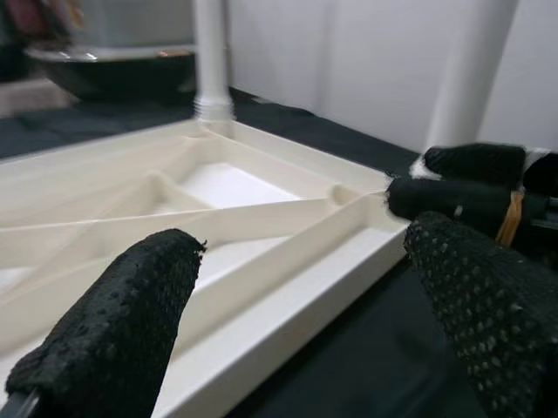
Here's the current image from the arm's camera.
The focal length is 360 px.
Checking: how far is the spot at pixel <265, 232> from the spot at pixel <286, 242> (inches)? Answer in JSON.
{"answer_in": 2.0}

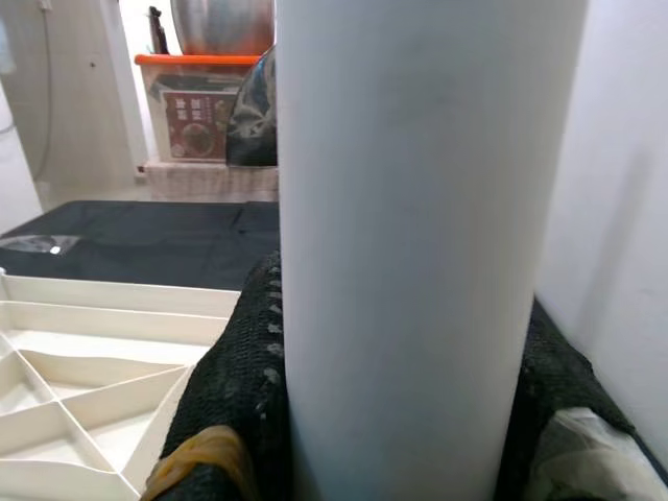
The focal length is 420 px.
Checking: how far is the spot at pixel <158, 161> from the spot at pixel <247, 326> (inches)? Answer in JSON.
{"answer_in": 41.5}

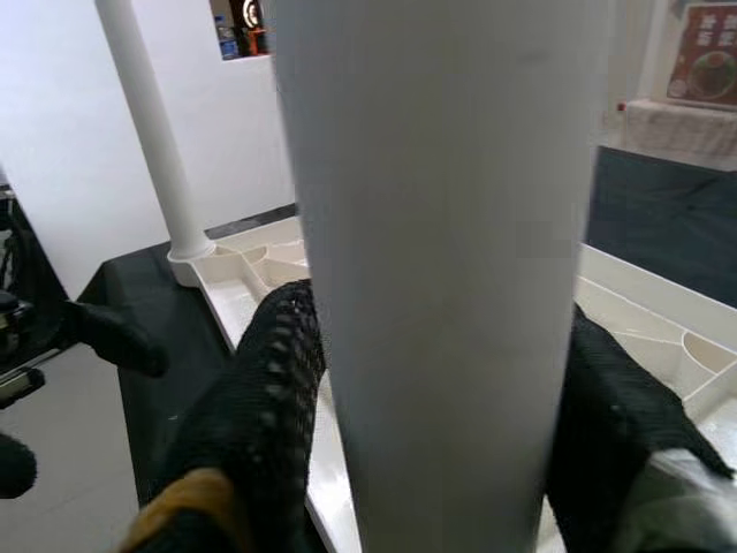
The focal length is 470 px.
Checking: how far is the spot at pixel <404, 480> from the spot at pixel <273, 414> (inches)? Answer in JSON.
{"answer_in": 0.8}

